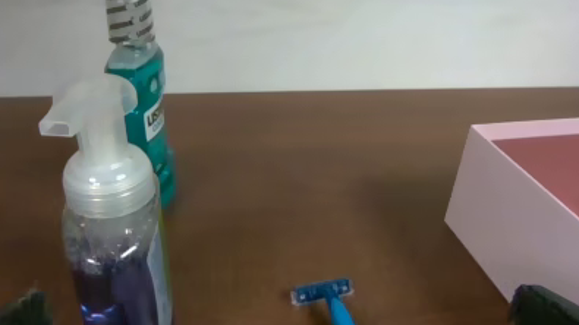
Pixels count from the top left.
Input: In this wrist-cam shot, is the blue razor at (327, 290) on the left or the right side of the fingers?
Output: Right.
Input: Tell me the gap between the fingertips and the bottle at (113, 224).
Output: 6 inches.
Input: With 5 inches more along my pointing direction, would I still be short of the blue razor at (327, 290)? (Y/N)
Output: Y.
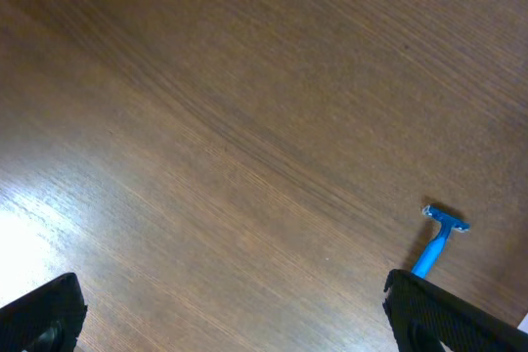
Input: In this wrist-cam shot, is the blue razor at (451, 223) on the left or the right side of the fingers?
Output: Right.
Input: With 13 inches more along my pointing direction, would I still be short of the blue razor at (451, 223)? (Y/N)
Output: N.
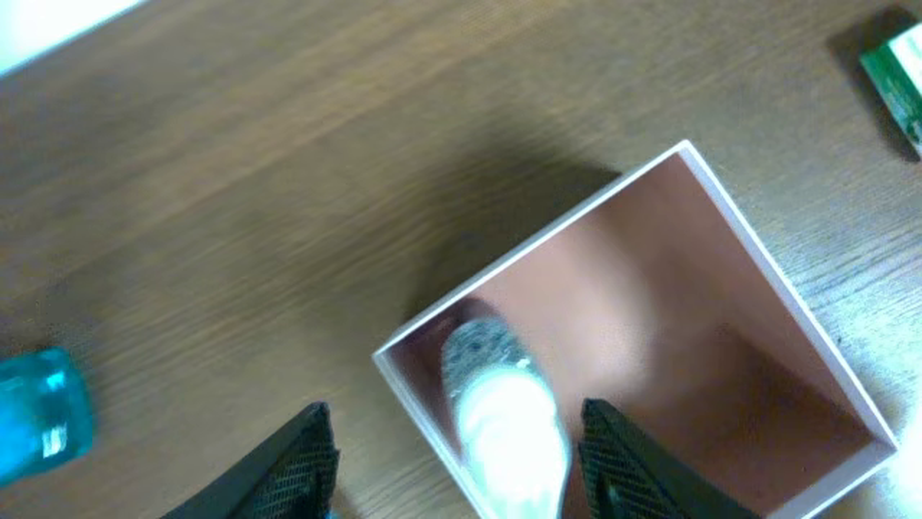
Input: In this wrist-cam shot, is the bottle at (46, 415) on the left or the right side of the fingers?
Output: Left.
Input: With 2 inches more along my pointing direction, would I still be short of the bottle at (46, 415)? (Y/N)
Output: Y.
